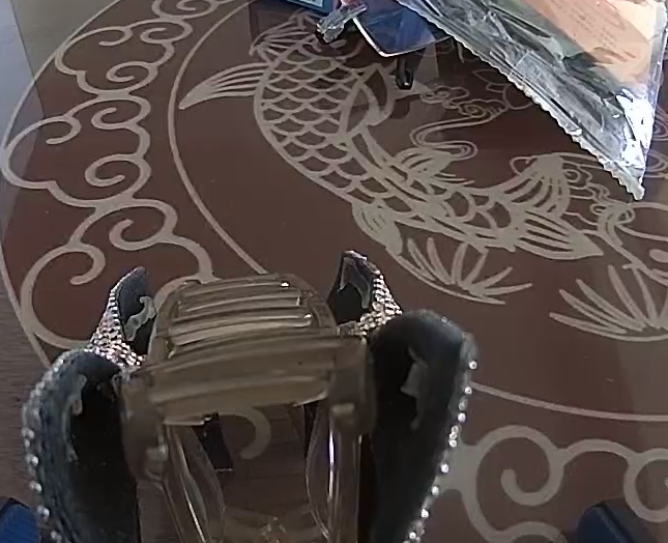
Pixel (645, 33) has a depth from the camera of 0.212 meters.
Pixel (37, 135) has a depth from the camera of 0.181 meters.
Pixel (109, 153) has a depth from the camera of 0.175 meters.
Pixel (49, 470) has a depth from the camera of 0.062 meters.
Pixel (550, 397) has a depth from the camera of 0.130 meters.
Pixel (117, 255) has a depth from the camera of 0.150 meters.
